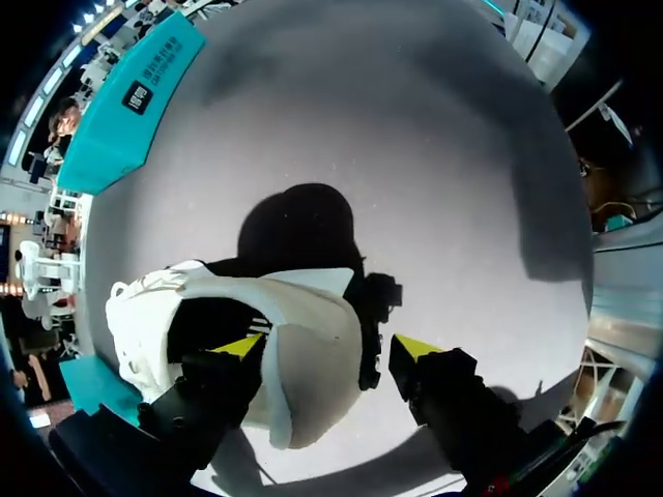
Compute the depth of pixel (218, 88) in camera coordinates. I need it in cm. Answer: It's 22.2 cm away.
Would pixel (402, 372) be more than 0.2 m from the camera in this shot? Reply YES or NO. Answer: NO
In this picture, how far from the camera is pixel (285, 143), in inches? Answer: Looks like 7.5 in.
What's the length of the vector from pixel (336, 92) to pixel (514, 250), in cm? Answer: About 23.3 cm, straight-line.
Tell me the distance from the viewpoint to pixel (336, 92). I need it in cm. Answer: It's 18.6 cm away.
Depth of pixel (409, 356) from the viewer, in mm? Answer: 79 mm or so.
